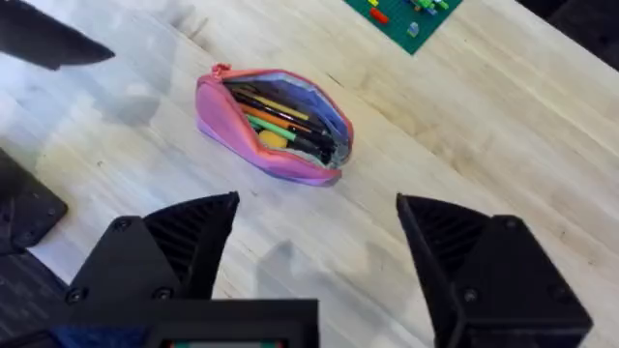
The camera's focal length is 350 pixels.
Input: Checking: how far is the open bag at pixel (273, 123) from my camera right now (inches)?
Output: About 18.8 in from the camera.
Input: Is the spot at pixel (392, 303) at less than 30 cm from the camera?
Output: no
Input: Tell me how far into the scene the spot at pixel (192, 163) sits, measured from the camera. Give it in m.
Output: I'd say 0.498 m.
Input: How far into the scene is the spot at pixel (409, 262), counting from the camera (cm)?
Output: 49.1 cm or so.
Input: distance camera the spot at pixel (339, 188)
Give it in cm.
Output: Roughly 50.6 cm.
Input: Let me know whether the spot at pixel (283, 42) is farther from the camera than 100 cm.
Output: no
